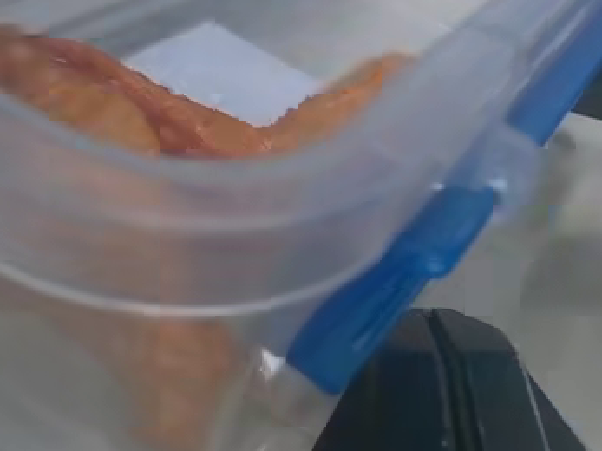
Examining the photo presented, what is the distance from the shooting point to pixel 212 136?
0.373 feet

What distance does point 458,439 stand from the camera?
0.205ft

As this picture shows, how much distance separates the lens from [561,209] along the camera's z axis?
0.190 meters

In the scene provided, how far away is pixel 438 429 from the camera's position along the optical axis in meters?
0.063

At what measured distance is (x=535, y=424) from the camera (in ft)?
0.211

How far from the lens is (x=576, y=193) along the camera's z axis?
19.7 cm

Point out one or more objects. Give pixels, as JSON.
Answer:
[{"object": "food container", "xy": [176, 219]}]

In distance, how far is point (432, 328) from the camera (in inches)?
3.01
